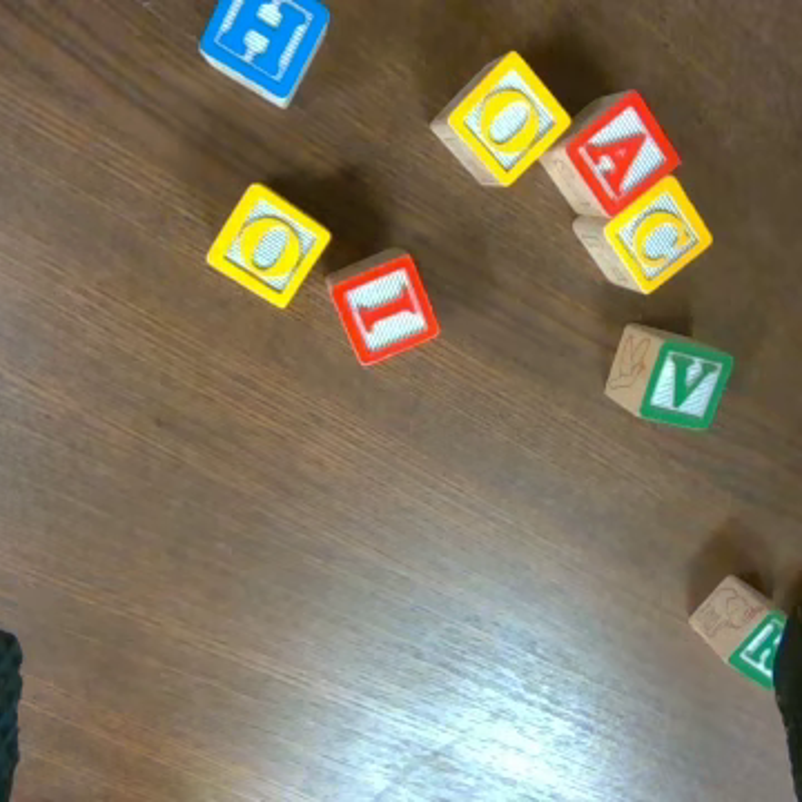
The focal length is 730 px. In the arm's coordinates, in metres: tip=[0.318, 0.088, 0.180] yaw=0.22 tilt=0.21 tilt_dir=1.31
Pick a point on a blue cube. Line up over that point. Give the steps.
Blue cube: pixel (263, 36)
Where the gripper would land: (323, 357)
Error right in the image ≈ -0.019 m
Error up in the image ≈ 0.106 m
Image right, in the arm's axes = (cos(yaw), sin(yaw)) = (cos(0.22), sin(0.22)) = (0.976, 0.218)
Image up, in the arm's axes = (-sin(yaw), cos(yaw)) = (-0.218, 0.976)
Move = error right · image right + error up · image up = -0.019 · (0.976, 0.218) + 0.106 · (-0.218, 0.976) = (-0.042, 0.099) m
New position = tip + move = (0.318, 0.088) + (-0.042, 0.099) = (0.276, 0.187) m
Distance to move = √((-0.042)² + 0.099²) = 0.108 m
Lined up already (within 0.02 m)? 0.108 ≥ 0.02, so no
